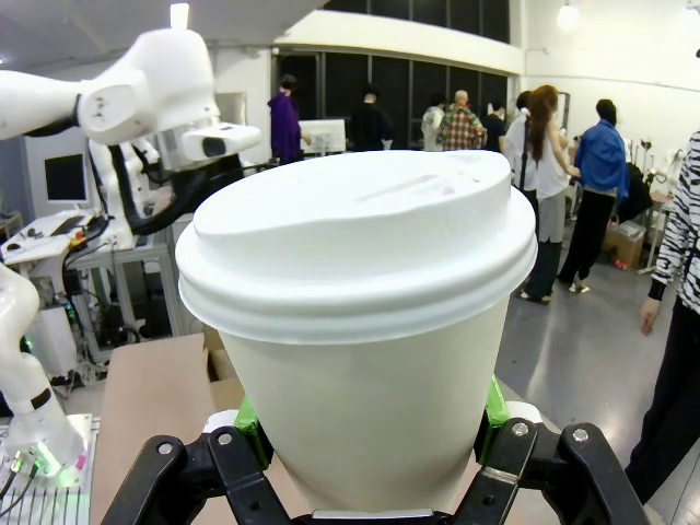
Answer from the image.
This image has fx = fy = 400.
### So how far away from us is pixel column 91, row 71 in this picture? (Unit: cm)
Its depth is about 467.2 cm.

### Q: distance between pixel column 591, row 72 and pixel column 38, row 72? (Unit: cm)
Roughly 912.2 cm.

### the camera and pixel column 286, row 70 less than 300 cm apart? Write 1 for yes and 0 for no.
0

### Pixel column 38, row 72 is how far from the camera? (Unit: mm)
Depth: 4219 mm.

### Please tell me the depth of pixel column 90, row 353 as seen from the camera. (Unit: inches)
81.2 in or so.

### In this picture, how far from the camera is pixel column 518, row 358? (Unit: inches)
It's 92.4 in away.

